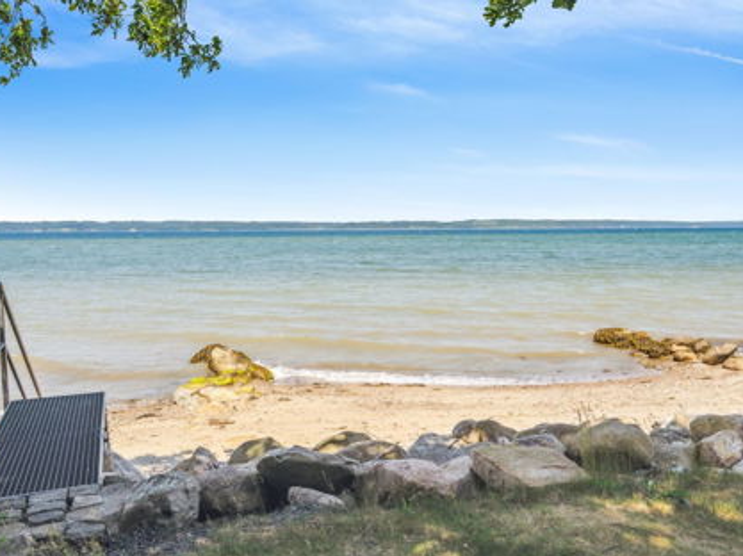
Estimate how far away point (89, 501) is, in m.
4.416
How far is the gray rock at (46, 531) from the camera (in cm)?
403.9
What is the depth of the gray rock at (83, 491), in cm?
450.4
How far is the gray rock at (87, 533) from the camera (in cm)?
413.7
